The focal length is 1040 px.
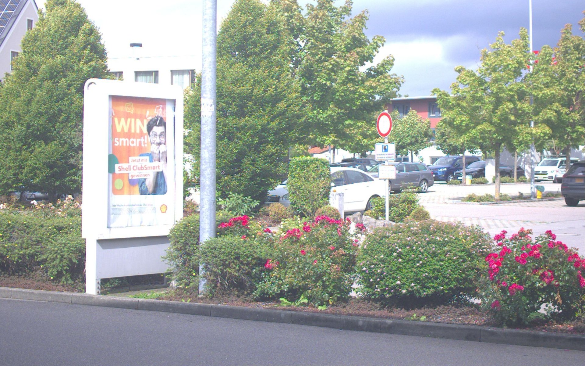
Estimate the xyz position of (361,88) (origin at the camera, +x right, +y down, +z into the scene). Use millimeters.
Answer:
(2070, -2623, 30281)

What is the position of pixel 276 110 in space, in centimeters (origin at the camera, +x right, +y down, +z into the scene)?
(-36, -173, 2650)

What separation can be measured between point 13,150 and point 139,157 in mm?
20822

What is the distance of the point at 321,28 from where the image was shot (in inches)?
1210

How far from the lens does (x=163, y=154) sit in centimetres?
1367

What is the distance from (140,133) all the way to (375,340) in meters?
5.15

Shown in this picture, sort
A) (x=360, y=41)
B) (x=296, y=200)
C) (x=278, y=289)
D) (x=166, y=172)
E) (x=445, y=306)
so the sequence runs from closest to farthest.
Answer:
(x=445, y=306), (x=278, y=289), (x=166, y=172), (x=296, y=200), (x=360, y=41)

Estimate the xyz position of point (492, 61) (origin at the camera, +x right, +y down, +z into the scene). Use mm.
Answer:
(7499, -4338, 38772)

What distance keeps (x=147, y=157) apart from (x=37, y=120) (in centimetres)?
1948

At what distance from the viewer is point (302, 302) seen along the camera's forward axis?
11779mm

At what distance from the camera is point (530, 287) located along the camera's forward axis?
30.7ft

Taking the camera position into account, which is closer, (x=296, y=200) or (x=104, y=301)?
(x=104, y=301)

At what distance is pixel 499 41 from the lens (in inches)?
1598

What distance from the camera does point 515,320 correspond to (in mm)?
9316

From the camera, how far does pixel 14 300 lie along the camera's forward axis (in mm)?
12422

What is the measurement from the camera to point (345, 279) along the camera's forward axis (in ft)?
34.5

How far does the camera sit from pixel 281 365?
27.3ft

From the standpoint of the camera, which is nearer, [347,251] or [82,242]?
[347,251]

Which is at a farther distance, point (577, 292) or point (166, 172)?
point (166, 172)

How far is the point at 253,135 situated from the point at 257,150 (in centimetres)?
41

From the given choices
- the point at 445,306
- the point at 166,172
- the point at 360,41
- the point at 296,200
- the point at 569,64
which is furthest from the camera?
the point at 569,64

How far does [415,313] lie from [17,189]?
25275 mm

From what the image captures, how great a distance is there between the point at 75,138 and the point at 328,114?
8.11m
